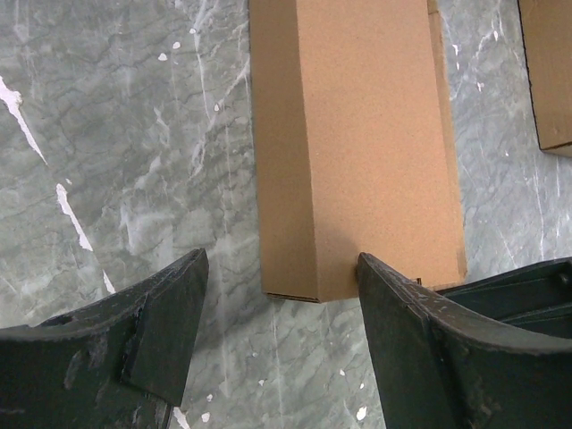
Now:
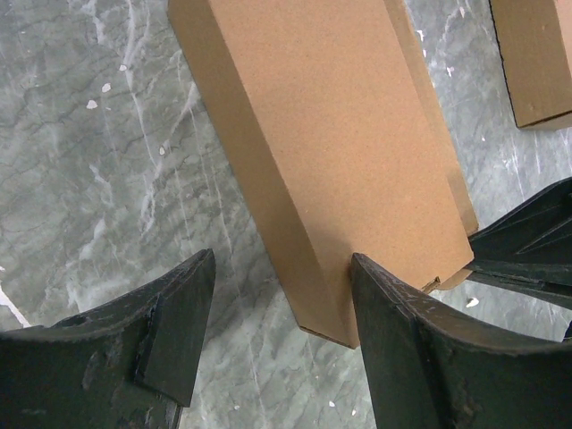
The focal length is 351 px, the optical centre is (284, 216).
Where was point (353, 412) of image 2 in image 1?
[361, 385]
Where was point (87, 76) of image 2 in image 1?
[161, 32]
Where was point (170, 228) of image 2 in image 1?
[215, 176]
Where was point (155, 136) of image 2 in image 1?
[213, 94]
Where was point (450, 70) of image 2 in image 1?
[480, 85]
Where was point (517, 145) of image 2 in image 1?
[539, 166]
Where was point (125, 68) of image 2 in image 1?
[194, 31]
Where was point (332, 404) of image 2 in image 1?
[342, 372]
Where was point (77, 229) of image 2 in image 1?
[136, 161]
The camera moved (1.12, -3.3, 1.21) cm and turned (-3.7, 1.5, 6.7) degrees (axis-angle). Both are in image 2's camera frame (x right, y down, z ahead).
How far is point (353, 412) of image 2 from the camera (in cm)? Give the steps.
Match in image 1: (361, 385)
Lens distortion: small
With the camera's turn undone = (361, 385) rotated by (3.7, -1.5, -6.7) degrees = (367, 348)
Parallax in y = 348 - 412 = -64 px
Pixels from centre = 348 - 216 = 132 px
Depth = (focal length * move down - pixels from centre * move ahead) / parallax = (351 * (-3.3) - 132 * 1.21) / (-64) = (-1158.3 - 159.72) / (-64) = -1318.02 / (-64) = 20.6 cm
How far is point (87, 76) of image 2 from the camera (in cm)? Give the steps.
Match in image 1: (161, 32)
Lens distortion: small
With the camera's turn undone = (161, 32) rotated by (3.7, -1.5, -6.7) degrees = (123, 17)
Parallax in y = 17 - 76 = -59 px
Pixels from centre = 17 - 216 = -199 px
Depth = (focal length * move down - pixels from centre * move ahead) / parallax = (351 * (-3.3) - (-199) * 1.21) / (-59) = (-1158.3 - (-240.79)) / (-59) = -917.51 / (-59) = 15.6 cm
